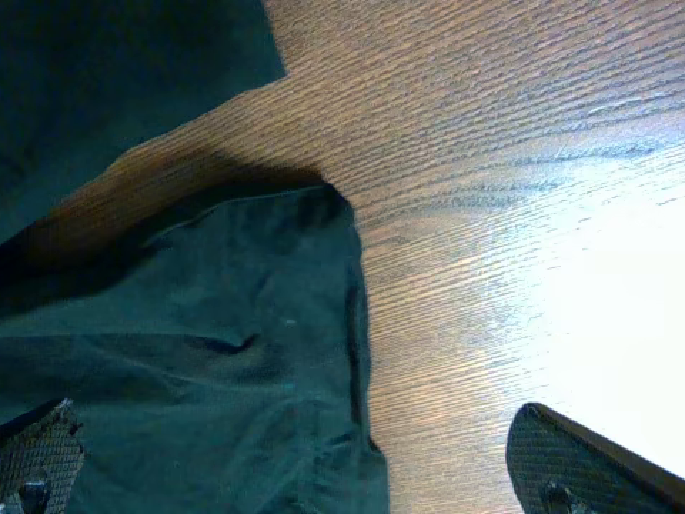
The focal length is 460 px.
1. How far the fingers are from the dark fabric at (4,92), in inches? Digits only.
7.0
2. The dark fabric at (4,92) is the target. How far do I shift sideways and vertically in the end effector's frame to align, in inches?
left: 4.6 and up: 2.1
